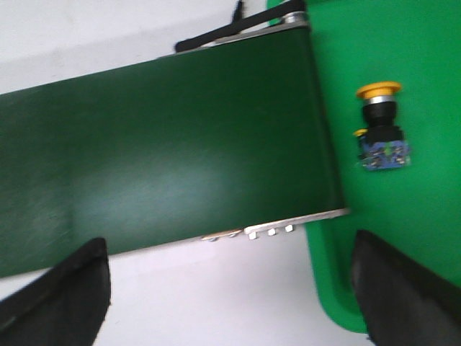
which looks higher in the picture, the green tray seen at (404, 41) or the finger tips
In the picture, the green tray seen at (404, 41) appears higher than the finger tips.

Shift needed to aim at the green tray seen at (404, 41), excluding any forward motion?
To face the green tray seen at (404, 41) head-on, the hand should translate 0.169 m right and 0.061 m up.

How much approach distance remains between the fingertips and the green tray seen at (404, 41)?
Only counting the approach direction, the green tray seen at (404, 41) is forward of the fingertip plane by 0.277 m.

